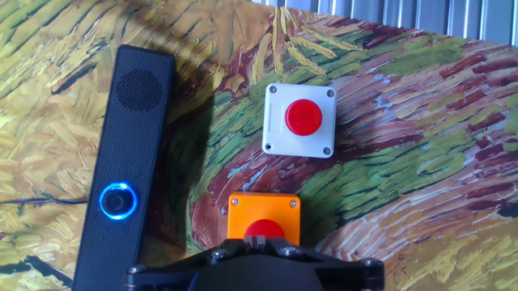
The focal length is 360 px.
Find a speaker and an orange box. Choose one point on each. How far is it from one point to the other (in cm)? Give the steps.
Speaker: at (141, 89), depth ~ 37.4 cm
Orange box: at (252, 206), depth ~ 36.3 cm
Offset across the image ~ 16.4 cm
Depth offset = 37.4 - 36.3 = 1.1 cm
Total distance = sqrt(offset across the image**2 + depth offset**2) = sqrt(16.4**2 + 1.1**2) = 16.4 cm
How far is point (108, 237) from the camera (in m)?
0.366
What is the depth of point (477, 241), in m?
0.426
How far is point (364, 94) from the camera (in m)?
0.431
